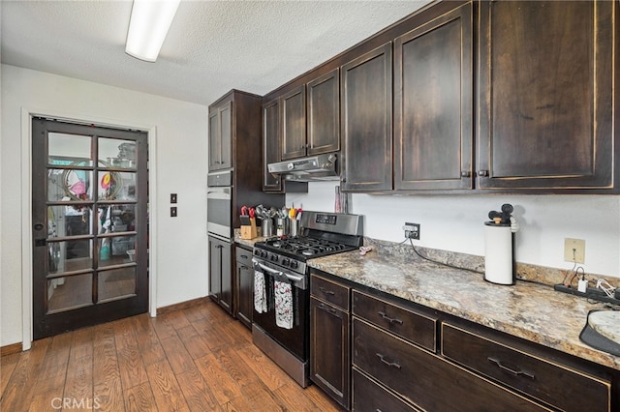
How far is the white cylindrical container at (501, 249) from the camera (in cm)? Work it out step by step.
Opposite edges: (499, 224), (499, 284)
True span ~ 31.8 cm
Span in pixels = 284 - 224 = 60 px
Focal length ~ 270 px
Depth = focal length * true span / span in pixels = 270 * 31.8 / 60 = 143.1 cm
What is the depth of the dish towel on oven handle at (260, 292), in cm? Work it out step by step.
Opposite edges: (258, 270), (261, 313)
True span ~ 36.1 cm
Span in pixels = sqrt((261 - 258)**2 + (313 - 270)**2) = 43 px
Depth = focal length * true span / span in pixels = 270 * 36.1 / 43 = 226.7 cm
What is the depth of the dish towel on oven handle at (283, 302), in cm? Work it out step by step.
Opposite edges: (282, 281), (284, 328)
True span ~ 35.3 cm
Span in pixels = sqrt((284 - 282)**2 + (328 - 281)**2) = 47 px
Depth = focal length * true span / span in pixels = 270 * 35.3 / 47 = 202.8 cm
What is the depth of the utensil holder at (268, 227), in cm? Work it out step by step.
Opposite edges: (267, 217), (268, 238)
True span ~ 22.6 cm
Span in pixels = sqrt((268 - 267)**2 + (238 - 217)**2) = 21 px
Depth = focal length * true span / span in pixels = 270 * 22.6 / 21 = 290.6 cm
